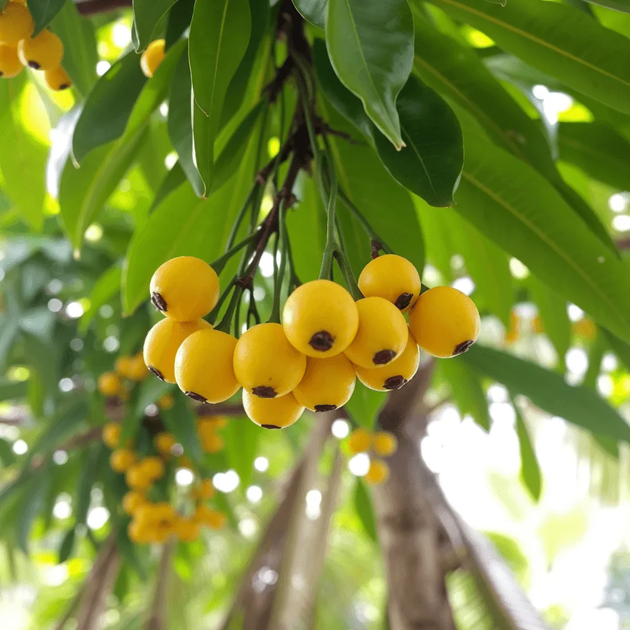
How far do you reckon pixel column 36, row 8 is from the yellow fruit at column 320, row 318? Round it. 17 cm
How far do you reckon pixel column 587, row 76 is from pixel column 410, row 286? Round it. 13 cm
How far do you reckon pixel column 202, row 20 is from the cluster of yellow fruit at column 305, row 338? Round it. 12 cm
For this image, determine the depth of the cluster of yellow fruit at column 305, row 338. Round it. 25 cm
Tell me whether pixel column 587, row 76 is closer to the camera than the yellow fruit at column 320, row 318. Return a boolean. false
Need depth of pixel column 410, row 286 from the camera. Round it. 26 cm
Looking at this photo, what's the depth of pixel column 202, row 20? Round it. 30 cm
What distance is pixel column 36, row 8 from the camera at? Round it. 31 cm
